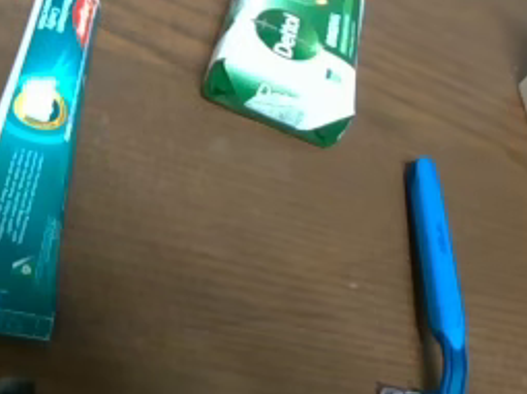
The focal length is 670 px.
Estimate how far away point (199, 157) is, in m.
0.247
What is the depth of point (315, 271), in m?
0.240
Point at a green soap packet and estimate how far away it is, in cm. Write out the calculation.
Pixel: (280, 79)
Edge pixels: (228, 18), (353, 67)
Apparent span = √((353 − 228)² + (67 − 18)²) = 134 px
Real span ≈ 5.3 cm
Depth = focal length × real span ÷ apparent span = 670 × 5.3 ÷ 134 = 26.5 cm
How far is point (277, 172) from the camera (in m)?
0.260
